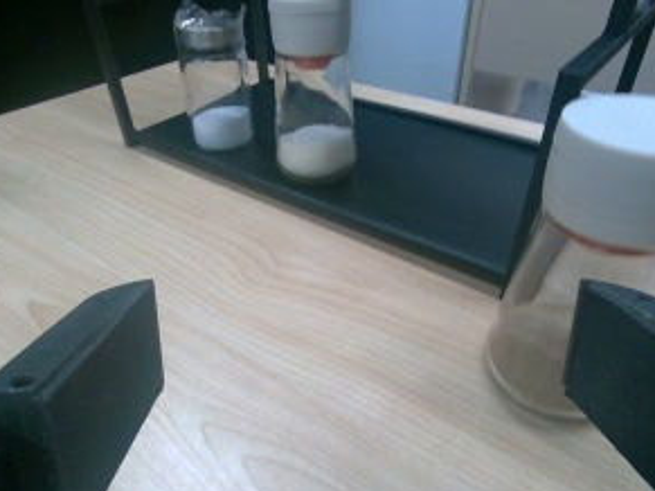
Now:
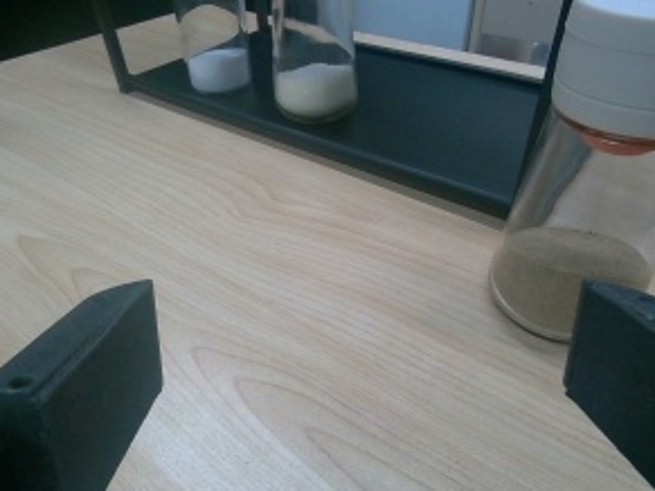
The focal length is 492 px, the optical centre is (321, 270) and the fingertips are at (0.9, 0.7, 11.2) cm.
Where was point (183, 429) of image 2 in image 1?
out of view
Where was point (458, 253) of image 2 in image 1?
[455, 323]
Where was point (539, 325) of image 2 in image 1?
[534, 403]
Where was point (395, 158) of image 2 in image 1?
[394, 223]
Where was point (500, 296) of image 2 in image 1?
[496, 371]
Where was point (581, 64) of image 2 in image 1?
[567, 178]
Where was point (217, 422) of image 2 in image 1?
out of view
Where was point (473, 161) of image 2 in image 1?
[470, 226]
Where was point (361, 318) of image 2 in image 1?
[363, 393]
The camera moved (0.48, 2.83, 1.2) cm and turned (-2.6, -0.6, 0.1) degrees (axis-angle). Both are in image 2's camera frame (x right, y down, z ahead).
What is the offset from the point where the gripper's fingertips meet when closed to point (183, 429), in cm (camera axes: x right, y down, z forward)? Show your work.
Match in image 1: out of view, so can't triangulate
Depth ~ 20.3 cm
Right of the camera = (x - centre x) * depth / focal length = (183 - 321) * 20.3 / 492 = -5.7 cm
Down from the camera = (y - centre y) * depth / focal length = (429 - 270) * 20.3 / 492 = 6.6 cm
From the fingertips = (right, down, depth) - fingertips = (-5.7, 6.6, 20.3) - (0.9, 0.7, 11.2) = (-6.6, 5.9, 9.1) cm
Is that point where the fingertips would close? no
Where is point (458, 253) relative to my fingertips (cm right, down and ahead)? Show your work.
Match in image 1: (455, 323)
Lens distortion: small
With the camera's turn undone = (455, 323) rotated by (2.6, 0.6, -0.1) degrees = (460, 300)
Parallax in y = 300 - 253 = 47 px
Pixels from centre = 300 - 270 = 30 px
Depth = (focal length * move down - pixels from centre * move ahead) / parallax = (492 * 2.83 - 30 * 1.2) / 47 = (1392.36 - 36) / 47 = 1356.36 / 47 = 28.9 cm
Right of the camera = (x - centre x) * depth / focal length = (458 - 321) * 28.9 / 492 = 8.0 cm
Down from the camera = (y - centre y) * depth / focal length = (253 - 270) * 28.9 / 492 = -1.0 cm
From the fingertips = (right, down, depth) - fingertips = (8.0, -1.0, 28.9) - (0.9, 0.7, 11.2) = (7.1, -1.7, 17.7) cm
Is that point where the fingertips would close? no
